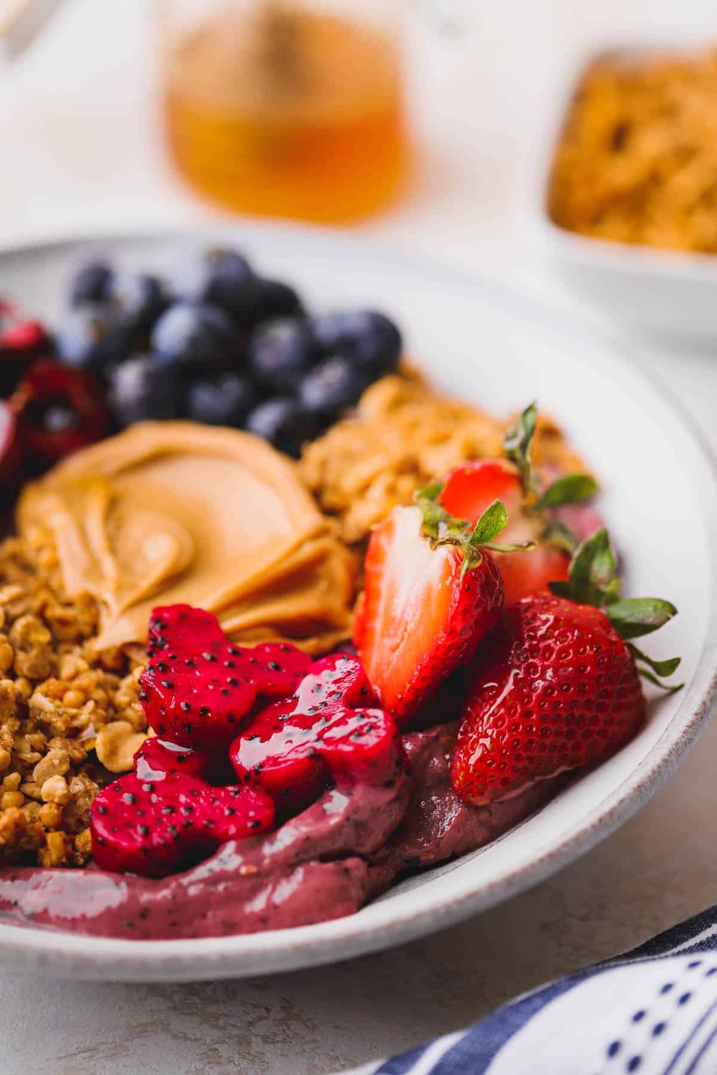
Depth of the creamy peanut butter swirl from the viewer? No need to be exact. approximately 30 cm
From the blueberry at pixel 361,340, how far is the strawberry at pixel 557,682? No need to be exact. approximately 10 cm
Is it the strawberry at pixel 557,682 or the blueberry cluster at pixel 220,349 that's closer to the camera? the strawberry
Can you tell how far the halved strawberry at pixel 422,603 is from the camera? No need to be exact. approximately 26 cm
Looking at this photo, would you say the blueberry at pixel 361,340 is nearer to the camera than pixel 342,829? no
